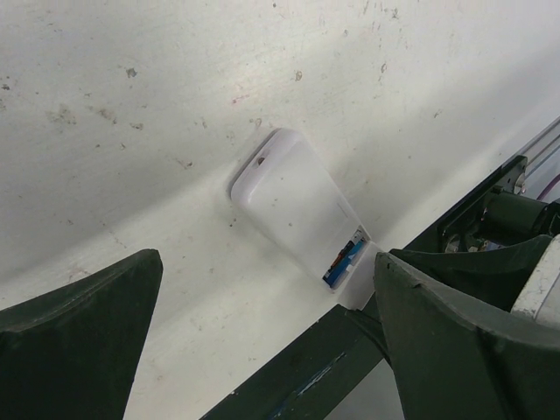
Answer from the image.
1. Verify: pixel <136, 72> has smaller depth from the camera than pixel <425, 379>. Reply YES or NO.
NO
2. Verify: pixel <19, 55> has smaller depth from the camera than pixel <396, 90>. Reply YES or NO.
YES
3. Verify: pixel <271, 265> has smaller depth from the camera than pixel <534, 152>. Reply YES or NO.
YES
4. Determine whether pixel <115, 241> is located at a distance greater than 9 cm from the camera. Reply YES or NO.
YES
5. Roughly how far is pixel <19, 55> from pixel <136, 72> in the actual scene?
about 4 cm
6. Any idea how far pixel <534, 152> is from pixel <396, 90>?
about 35 cm
